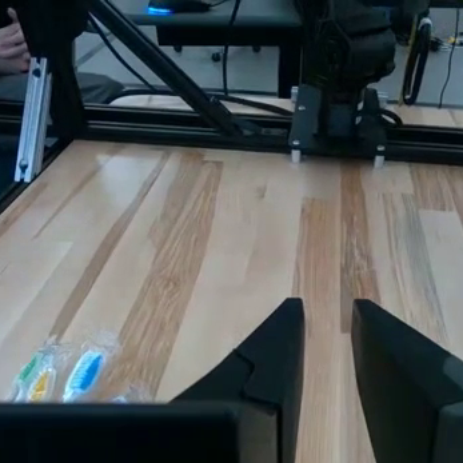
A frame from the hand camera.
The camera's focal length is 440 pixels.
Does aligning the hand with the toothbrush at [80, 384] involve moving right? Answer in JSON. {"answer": false}
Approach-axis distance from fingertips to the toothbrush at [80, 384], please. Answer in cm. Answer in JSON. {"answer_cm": 13.2}
